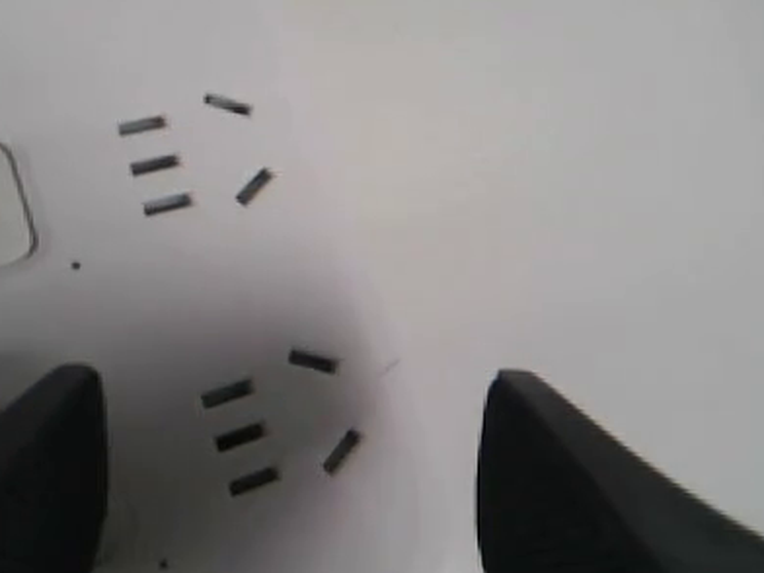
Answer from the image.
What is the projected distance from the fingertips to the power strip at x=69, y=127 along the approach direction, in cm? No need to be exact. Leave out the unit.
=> 4
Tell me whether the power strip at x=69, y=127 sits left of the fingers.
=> Yep
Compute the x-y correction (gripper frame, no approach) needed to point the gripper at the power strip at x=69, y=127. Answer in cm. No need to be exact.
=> left by 3; up by 4
